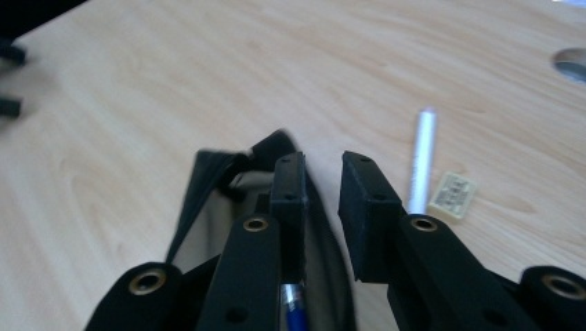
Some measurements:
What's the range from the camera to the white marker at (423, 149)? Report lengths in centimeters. 23.2
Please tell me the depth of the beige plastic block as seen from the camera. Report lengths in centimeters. 20.7
